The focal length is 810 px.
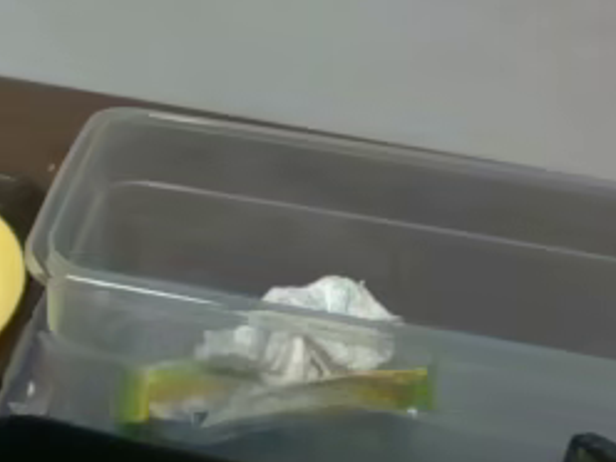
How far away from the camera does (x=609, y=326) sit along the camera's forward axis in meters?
0.41

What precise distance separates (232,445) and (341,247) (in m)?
0.11

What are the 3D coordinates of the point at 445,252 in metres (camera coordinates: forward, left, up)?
(0.383, -0.059, -0.009)

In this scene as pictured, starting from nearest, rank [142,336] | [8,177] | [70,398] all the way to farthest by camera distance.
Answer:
[142,336] → [70,398] → [8,177]

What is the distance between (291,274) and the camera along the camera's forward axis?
381mm

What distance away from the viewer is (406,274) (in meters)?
0.39

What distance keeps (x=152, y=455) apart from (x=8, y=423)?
0.160 ft

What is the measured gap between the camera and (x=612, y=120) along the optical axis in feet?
2.05

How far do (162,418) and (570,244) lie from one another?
0.20 meters

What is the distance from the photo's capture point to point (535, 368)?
379 mm

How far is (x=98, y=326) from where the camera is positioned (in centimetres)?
25.2

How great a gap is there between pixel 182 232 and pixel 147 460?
0.12 metres

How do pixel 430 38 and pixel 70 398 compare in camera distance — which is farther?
pixel 430 38

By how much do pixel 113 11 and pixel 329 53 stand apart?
0.524 ft

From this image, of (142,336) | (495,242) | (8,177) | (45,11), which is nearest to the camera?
(142,336)

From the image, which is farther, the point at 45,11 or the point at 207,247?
the point at 45,11

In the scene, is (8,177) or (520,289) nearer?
(520,289)

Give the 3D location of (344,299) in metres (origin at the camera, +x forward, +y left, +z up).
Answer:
(0.353, -0.014, -0.029)

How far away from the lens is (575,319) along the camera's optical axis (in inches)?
16.06

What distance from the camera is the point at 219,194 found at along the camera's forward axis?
0.35 metres

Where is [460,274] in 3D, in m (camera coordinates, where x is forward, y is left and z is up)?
(0.391, -0.067, -0.020)

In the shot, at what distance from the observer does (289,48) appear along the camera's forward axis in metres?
0.59

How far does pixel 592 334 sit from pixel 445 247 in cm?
8.7
